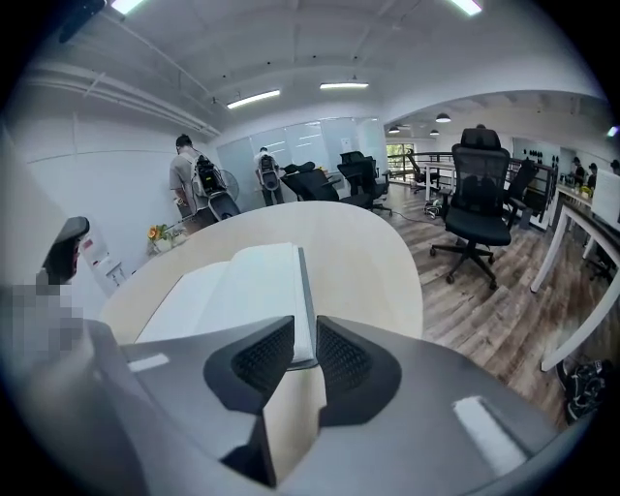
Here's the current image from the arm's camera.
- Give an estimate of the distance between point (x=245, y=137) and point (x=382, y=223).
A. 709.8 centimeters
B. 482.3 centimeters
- B.
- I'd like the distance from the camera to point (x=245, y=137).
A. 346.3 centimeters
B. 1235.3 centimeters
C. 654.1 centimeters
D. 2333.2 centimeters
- A.
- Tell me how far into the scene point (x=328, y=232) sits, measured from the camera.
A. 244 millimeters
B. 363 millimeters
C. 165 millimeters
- B.
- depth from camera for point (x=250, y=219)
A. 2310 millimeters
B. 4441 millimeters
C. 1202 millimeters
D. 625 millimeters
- D.
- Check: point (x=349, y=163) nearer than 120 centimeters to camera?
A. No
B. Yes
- A.
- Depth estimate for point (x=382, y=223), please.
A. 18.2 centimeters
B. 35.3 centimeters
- B.
